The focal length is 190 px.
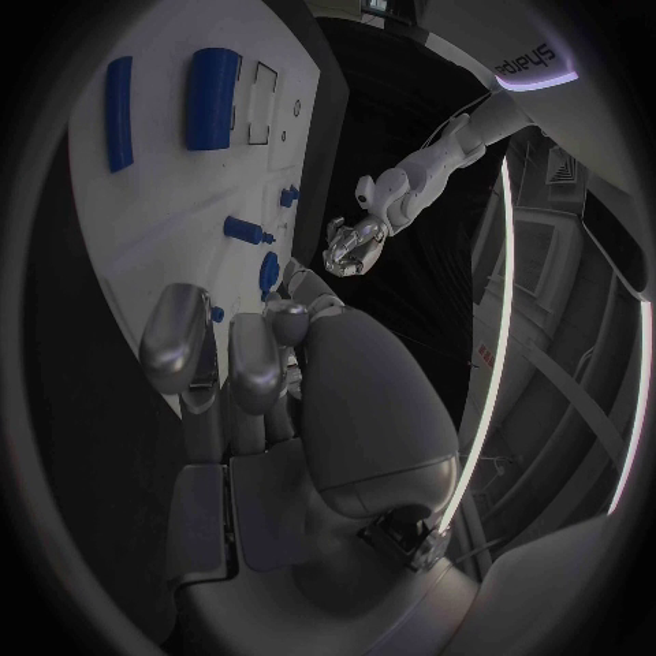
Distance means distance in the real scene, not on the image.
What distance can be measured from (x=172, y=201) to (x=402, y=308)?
109.6cm

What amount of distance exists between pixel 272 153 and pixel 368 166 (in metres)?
0.931

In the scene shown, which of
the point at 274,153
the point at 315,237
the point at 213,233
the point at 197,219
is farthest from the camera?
the point at 315,237

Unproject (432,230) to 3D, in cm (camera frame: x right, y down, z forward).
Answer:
(79.6, -56.7, 113.0)

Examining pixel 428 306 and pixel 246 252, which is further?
pixel 428 306

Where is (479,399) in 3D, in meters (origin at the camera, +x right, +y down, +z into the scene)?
(2.190, 0.811, 1.961)

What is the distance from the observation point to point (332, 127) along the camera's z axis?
0.432m

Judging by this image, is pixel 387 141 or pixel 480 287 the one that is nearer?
pixel 387 141

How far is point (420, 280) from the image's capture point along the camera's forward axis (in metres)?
1.052

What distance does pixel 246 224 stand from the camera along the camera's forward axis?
153 mm

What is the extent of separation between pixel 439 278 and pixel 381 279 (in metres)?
0.455

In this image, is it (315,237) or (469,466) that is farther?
(469,466)

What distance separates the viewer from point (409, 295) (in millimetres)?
1034

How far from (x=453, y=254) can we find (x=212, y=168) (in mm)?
1572

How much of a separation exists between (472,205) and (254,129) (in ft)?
5.424

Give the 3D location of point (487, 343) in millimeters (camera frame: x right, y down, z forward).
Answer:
(2548, 200, 2183)

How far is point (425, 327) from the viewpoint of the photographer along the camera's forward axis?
102.4 cm

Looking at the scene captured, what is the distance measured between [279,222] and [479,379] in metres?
3.030

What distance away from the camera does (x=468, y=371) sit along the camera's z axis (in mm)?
1000

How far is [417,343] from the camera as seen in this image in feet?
3.303

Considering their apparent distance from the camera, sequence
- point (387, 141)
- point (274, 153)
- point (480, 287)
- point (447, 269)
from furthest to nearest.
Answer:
point (480, 287) > point (447, 269) > point (387, 141) > point (274, 153)

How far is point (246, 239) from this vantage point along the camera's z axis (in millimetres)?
157

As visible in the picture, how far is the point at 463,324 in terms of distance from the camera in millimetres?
1083
